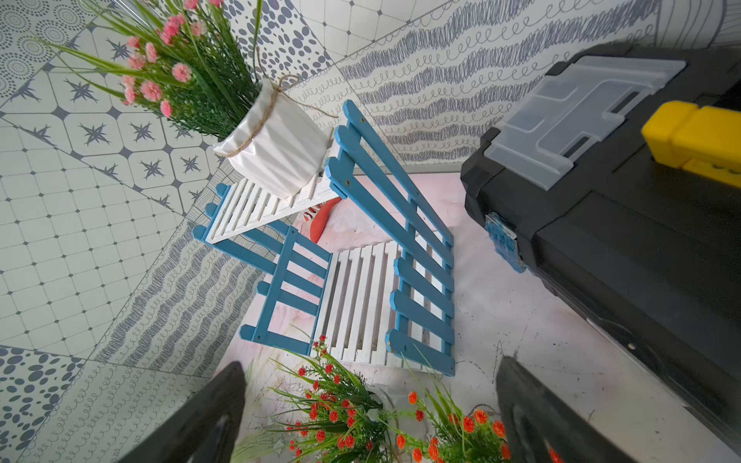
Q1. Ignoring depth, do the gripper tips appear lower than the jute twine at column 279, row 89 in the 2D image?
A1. yes

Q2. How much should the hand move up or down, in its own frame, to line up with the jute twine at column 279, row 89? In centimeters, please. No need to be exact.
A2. up by 9 cm

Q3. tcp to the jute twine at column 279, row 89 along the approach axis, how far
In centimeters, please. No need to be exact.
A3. approximately 22 cm

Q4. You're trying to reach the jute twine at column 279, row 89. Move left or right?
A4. left

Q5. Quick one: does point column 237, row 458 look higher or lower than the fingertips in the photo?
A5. lower

